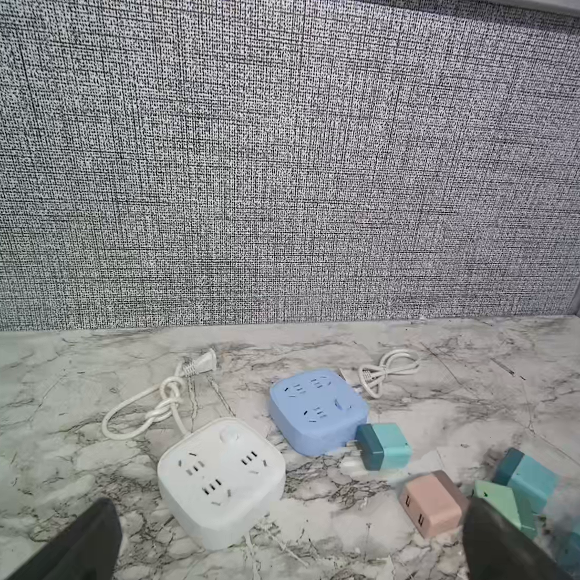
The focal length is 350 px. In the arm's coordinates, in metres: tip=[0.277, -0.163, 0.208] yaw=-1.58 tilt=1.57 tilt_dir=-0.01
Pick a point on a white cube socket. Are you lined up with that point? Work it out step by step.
White cube socket: pixel (221, 474)
Where the gripper would land if it went straight down: below the image
Offset right in the image ≈ -0.039 m
Offset up in the image ≈ 0.162 m
Image right, in the arm's axes = (cos(yaw), sin(yaw)) = (cos(-1.58), sin(-1.58)) = (-0.009, -1.000)
Image up, in the arm's axes = (-sin(yaw), cos(yaw)) = (1.000, -0.009)
Move = offset right × image right + offset up × image up = -0.039 × (-0.009, -1.000) + 0.162 × (1.000, -0.009) = (0.162, 0.038) m
Target = tip + move = (0.277, -0.163) + (0.162, 0.038) = (0.439, -0.125) m
Length of the move = √(0.162² + 0.038²) = 0.166 m
Lined up (within 0.02 m)? 0.166 ≥ 0.02, so no
